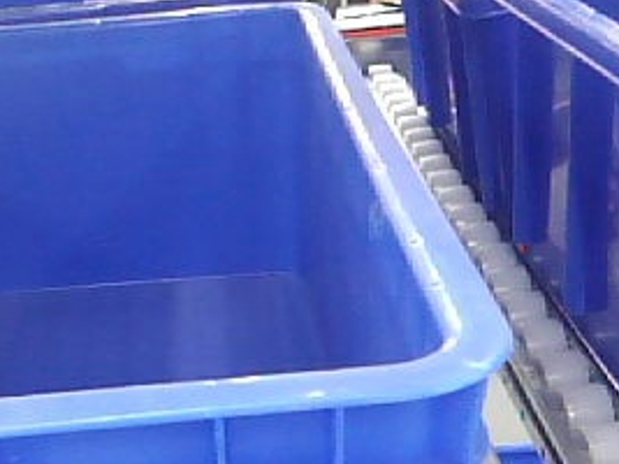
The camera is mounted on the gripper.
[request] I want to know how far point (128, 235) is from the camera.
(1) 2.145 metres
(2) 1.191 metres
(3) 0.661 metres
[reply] 3
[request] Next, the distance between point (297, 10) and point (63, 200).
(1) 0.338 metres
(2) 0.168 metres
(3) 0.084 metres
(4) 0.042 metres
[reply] 2
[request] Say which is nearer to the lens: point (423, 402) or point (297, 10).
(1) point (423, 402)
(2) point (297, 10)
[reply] 1
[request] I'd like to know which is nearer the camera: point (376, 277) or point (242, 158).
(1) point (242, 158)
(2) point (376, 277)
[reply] 2
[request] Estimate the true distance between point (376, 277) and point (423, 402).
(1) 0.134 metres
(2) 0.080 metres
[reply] 1
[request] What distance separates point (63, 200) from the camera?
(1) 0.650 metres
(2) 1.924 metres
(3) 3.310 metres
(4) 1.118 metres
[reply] 1
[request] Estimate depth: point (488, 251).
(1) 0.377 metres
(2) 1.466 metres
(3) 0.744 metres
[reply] 3
